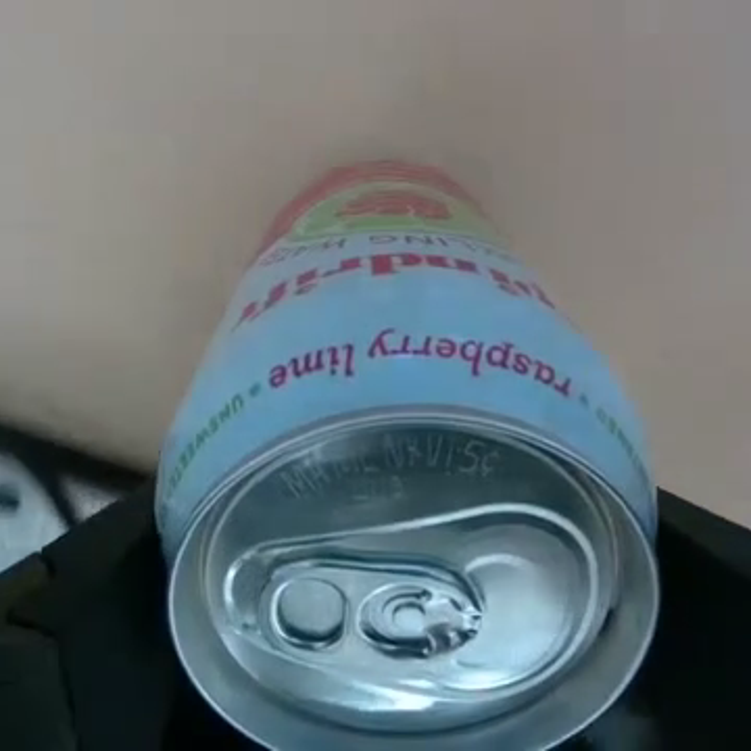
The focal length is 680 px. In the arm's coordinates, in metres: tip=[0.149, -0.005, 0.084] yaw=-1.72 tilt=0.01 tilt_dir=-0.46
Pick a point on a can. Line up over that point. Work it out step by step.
Can: pixel (405, 501)
Going straight down, the gripper lands at: (394, 500)
Error right in the picture: about -0.002 m
Error up in the picture: about 0.018 m
Picture right, in the arm's axes = (cos(yaw), sin(yaw)) = (cos(-1.72), sin(-1.72)) = (-0.149, -0.989)
Picture up, in the arm's axes = (-sin(yaw), cos(yaw)) = (0.989, -0.149)
Move = error right * picture right + error up * picture up = -0.002 * (-0.149, -0.989) + 0.018 * (0.989, -0.149) = (0.018, -0.001) m
New position = tip + move = (0.149, -0.005) + (0.018, -0.001) = (0.167, -0.006) m
Length of the move = sqrt(0.018^2 + (-0.001)^2) = 0.018 m
Lined up before the move (within 0.02 m)? 0.018 < 0.02, so yes
